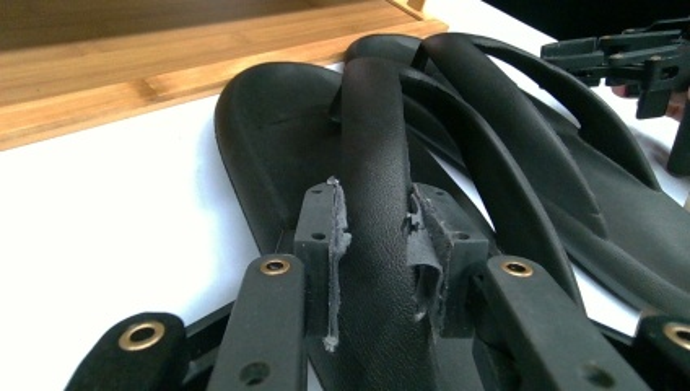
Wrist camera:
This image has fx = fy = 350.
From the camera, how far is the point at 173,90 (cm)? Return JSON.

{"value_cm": 21.1}

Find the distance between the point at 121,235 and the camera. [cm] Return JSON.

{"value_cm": 15.4}

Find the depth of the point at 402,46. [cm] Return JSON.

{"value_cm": 28.6}

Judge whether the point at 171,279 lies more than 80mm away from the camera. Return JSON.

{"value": true}

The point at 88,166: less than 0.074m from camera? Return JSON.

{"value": false}

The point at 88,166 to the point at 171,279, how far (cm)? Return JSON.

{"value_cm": 7.9}

